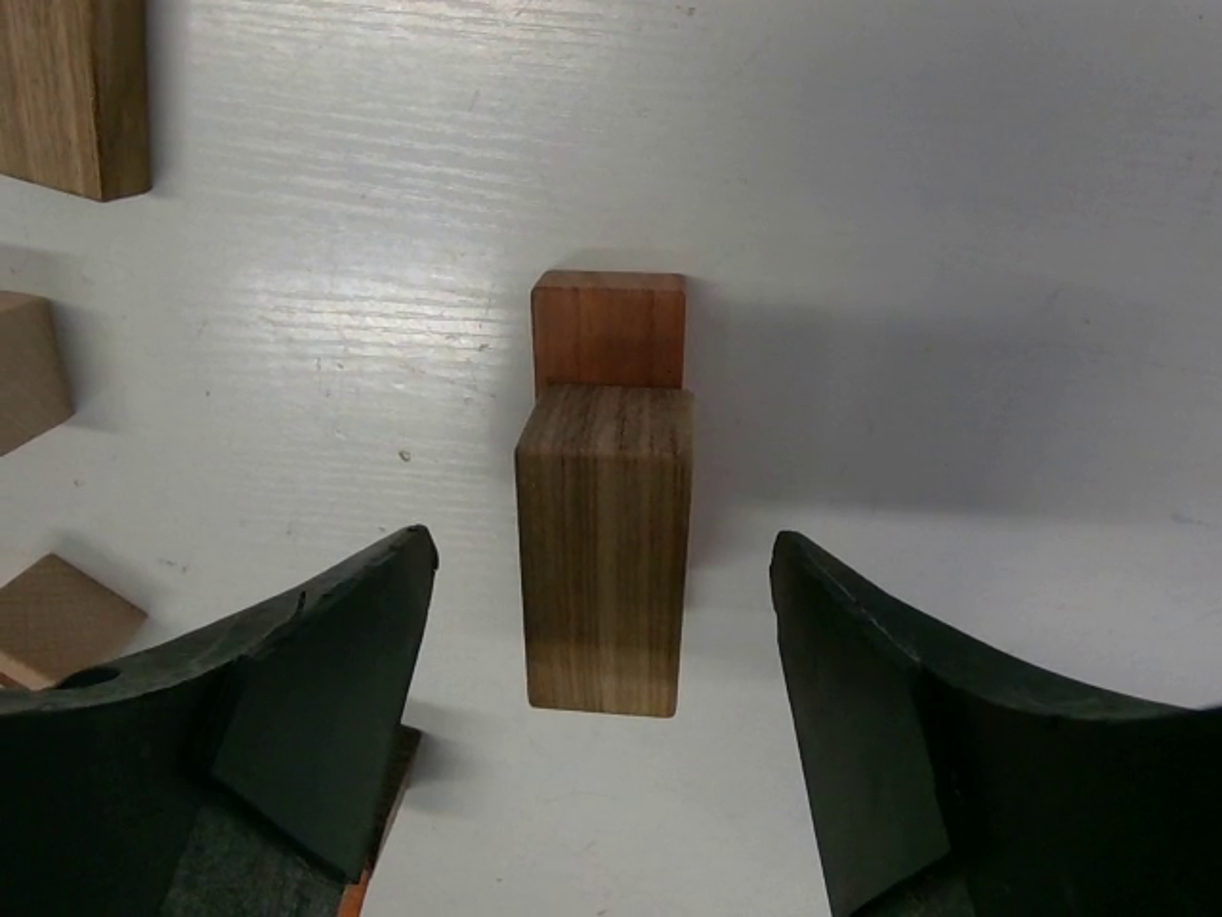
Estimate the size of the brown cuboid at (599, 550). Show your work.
Actual span ≈ 6.4 cm
Opposite edges: (594, 711), (606, 387)
Span in pixels = √((606 - 594)² + (711 - 387)²) = 324 px
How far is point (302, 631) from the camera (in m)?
0.093
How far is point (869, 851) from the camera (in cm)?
8.9
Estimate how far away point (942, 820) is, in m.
0.068
